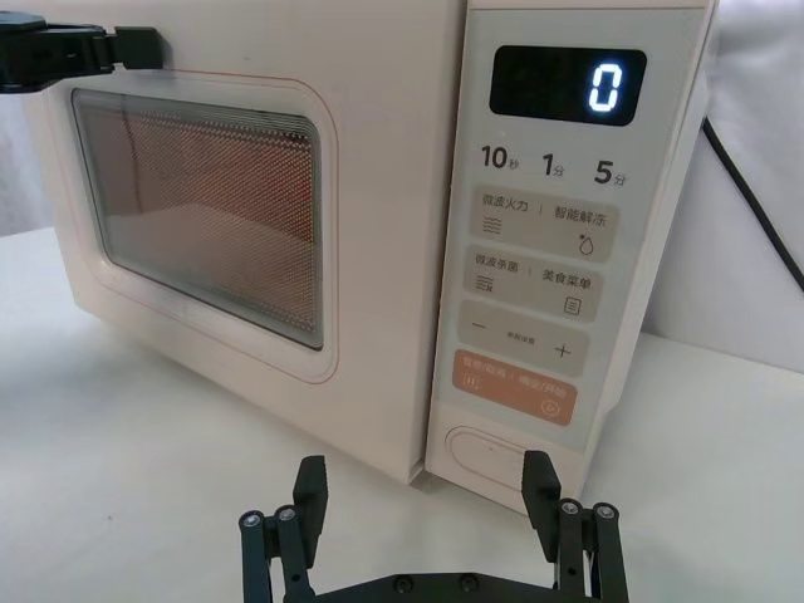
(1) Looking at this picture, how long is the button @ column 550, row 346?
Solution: 0.058 m, roughly.
